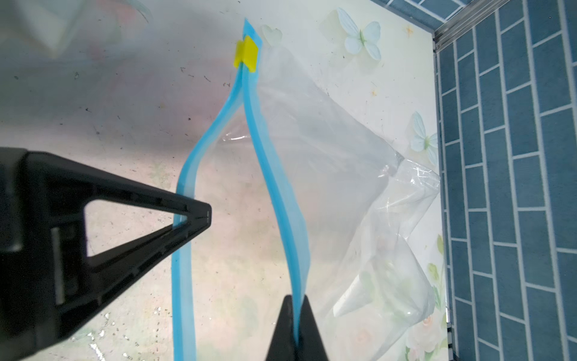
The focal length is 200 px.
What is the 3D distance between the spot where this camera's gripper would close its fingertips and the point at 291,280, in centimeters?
1.1

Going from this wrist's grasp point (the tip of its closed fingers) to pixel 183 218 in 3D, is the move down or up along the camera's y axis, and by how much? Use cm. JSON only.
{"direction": "up", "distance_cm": 3.3}

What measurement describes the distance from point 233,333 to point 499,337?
50.4 centimetres

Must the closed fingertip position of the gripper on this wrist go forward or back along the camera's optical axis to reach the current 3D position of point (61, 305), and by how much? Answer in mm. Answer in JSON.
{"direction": "back", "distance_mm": 19}

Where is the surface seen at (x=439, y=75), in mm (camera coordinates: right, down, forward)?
(391, -285, 545)

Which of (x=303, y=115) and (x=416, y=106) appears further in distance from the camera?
(x=416, y=106)

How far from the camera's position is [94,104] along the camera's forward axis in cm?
23.0

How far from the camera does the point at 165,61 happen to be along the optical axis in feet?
0.860

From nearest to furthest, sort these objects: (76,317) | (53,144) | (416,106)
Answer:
(76,317) → (53,144) → (416,106)

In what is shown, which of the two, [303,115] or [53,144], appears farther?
[303,115]

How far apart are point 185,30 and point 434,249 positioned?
0.557m

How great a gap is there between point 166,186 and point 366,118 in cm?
34.5

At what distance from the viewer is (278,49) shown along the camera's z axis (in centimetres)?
32.7

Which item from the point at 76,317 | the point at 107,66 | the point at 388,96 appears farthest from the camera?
the point at 388,96

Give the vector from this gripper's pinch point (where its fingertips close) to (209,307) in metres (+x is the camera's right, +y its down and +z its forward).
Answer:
(-0.104, 0.088, 0.158)

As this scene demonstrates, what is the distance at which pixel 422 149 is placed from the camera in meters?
0.435

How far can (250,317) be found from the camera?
0.886 ft

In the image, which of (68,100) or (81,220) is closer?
(81,220)

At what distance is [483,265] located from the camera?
1.396 ft

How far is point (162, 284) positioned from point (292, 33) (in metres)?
0.393

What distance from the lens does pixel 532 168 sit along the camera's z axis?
1.208 ft

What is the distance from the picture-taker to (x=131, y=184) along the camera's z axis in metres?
0.092

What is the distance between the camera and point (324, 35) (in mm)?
365

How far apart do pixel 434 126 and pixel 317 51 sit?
0.306 m

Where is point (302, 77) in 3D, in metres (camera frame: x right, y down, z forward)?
(0.015, -0.174, 0.338)

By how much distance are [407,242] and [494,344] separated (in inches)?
10.28

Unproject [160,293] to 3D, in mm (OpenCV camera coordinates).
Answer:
(-155, 113, 235)
